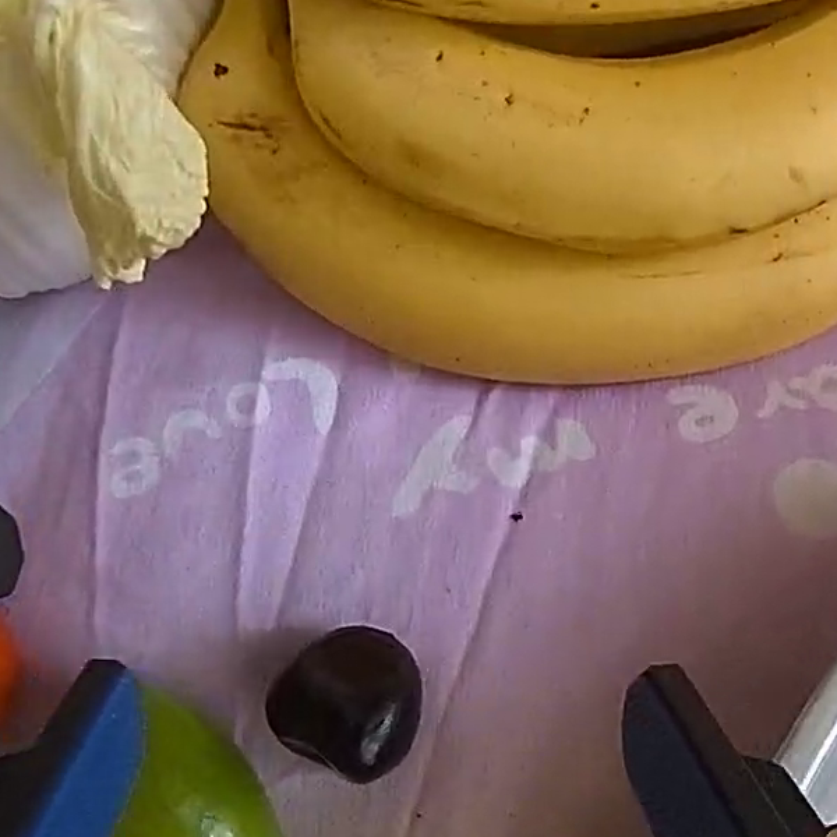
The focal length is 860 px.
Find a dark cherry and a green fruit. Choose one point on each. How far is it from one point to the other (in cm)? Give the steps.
Dark cherry: at (343, 705), depth ≈ 15.5 cm
Green fruit: at (197, 830), depth ≈ 14.6 cm
Difference across the image ≈ 3.6 cm
Depth difference = 15.5 - 14.6 = 0.9 cm
Straight-line distance = sqrt(difference across the image^2 + depth difference^2) = sqrt(3.6^2 + 0.9^2) = 3.7 cm
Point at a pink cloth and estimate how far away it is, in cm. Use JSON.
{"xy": [501, 468], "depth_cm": 18.4}
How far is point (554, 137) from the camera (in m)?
0.143
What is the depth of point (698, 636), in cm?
16.3
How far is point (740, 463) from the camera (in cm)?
17.5
